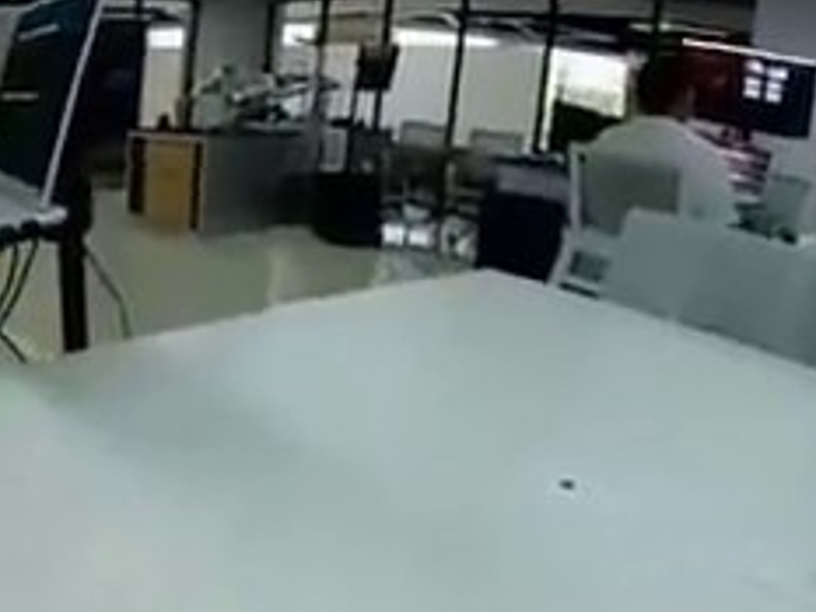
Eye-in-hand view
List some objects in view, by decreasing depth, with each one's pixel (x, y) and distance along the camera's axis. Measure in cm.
computer monitor: [572, 124]; 491.4 cm
white chair: [604, 194]; 236.6 cm

